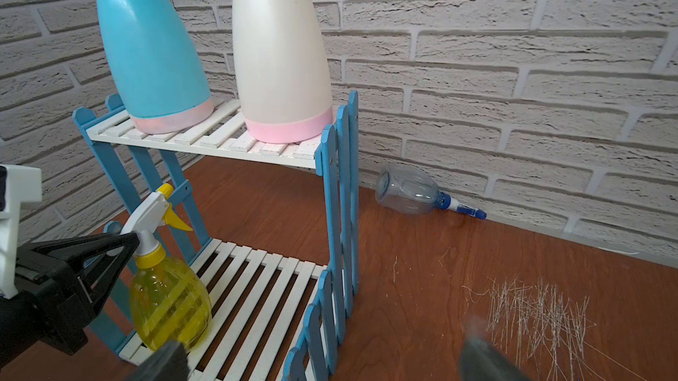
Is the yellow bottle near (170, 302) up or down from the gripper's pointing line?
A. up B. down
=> B.
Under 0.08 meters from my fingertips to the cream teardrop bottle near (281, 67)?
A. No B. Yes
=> A.
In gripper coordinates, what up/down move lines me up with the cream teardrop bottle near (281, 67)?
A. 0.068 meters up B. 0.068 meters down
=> A.
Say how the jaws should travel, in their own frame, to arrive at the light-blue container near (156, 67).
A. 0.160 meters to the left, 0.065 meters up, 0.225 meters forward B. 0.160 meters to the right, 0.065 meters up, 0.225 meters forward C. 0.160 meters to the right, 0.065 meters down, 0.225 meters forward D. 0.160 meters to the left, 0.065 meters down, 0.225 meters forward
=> A.
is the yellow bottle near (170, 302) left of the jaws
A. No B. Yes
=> B.
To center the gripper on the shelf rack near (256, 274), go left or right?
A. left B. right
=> A.
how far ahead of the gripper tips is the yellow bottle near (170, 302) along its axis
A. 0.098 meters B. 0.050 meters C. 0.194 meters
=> C.
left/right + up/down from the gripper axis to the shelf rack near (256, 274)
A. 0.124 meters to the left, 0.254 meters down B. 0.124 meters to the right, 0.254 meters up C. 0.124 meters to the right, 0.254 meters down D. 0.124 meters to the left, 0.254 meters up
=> A.
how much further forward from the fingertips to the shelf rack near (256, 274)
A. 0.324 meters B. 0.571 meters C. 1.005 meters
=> A.
